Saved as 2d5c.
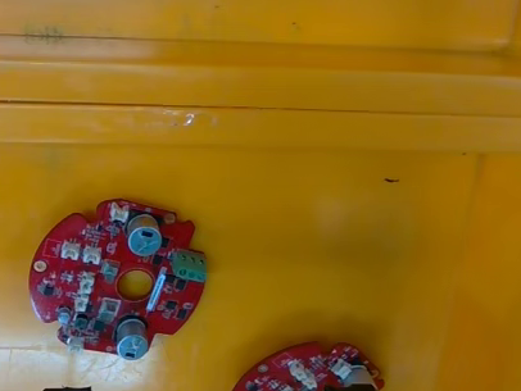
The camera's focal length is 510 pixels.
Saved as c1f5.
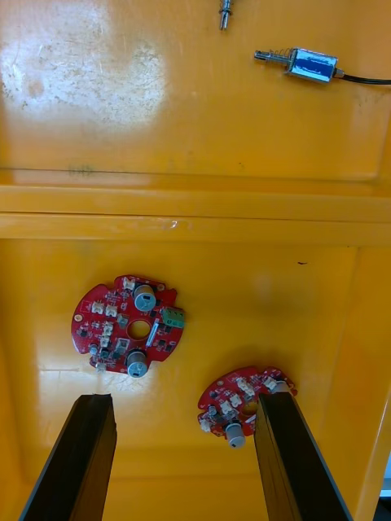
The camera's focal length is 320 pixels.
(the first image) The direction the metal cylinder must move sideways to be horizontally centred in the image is right.
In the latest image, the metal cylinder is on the left.
